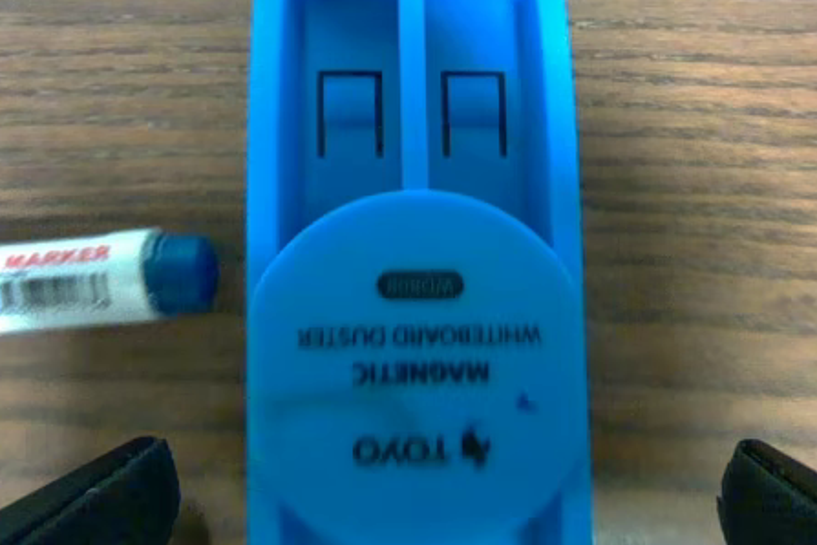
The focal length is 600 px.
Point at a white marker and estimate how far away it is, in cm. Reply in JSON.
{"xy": [134, 277], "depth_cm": 9.7}
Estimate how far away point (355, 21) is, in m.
0.099
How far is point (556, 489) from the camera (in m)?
0.081
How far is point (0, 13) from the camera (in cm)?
11.5
